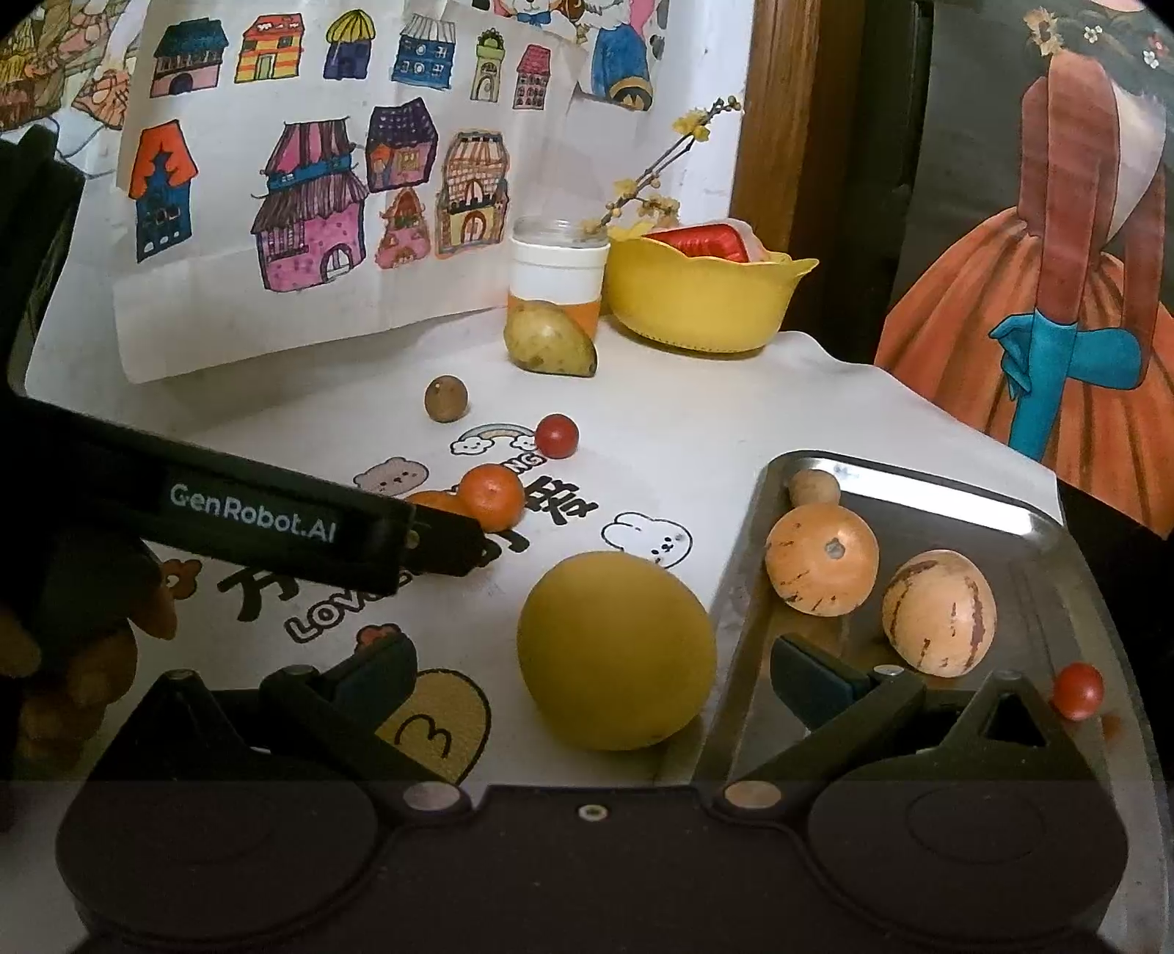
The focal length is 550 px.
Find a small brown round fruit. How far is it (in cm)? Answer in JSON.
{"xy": [445, 398], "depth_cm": 31.3}
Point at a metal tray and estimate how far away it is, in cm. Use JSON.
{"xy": [953, 491], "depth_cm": 28.1}
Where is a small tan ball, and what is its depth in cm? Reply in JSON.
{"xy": [813, 486], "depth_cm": 26.6}
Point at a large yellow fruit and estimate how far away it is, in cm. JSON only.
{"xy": [616, 649], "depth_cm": 13.4}
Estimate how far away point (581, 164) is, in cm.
44.4
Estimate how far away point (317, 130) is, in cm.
24.3
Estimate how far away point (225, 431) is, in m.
0.283
